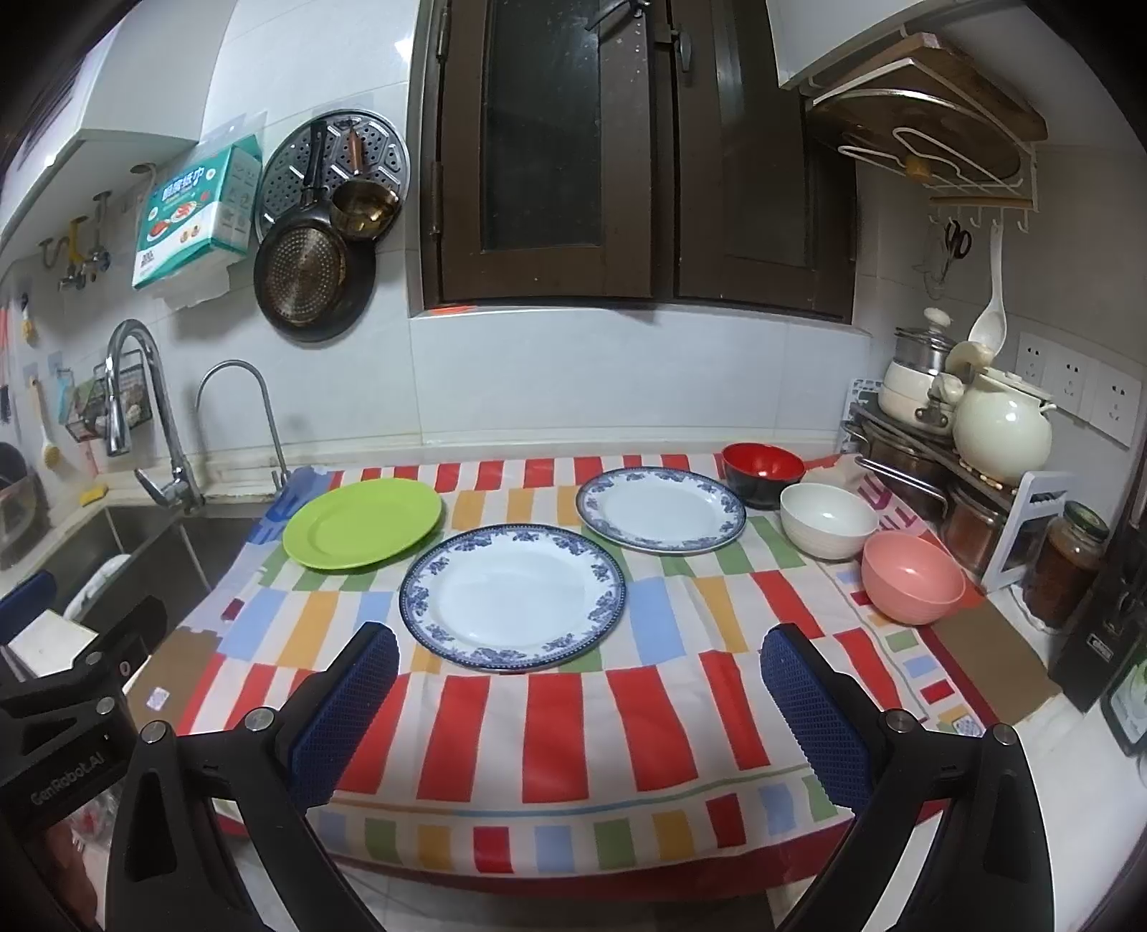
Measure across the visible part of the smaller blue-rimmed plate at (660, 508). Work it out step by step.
Physical size: about 21.7 cm
Edge pixels: (576, 499), (744, 523)
Size in pixels = sqrt((744 - 576)^2 + (523 - 499)^2) = 170 px
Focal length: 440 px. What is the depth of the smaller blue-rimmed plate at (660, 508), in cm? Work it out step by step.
Distance = focal length * physical size / size in pixels = 440 * 21.7 / 170 = 56.2 cm
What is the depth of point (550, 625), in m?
0.386
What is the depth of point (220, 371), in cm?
58.7
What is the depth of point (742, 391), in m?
0.669
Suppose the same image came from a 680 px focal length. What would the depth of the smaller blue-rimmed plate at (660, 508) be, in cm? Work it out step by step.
Distance = focal length * physical size / size in pixels = 680 * 21.7 / 170 = 86.8 cm
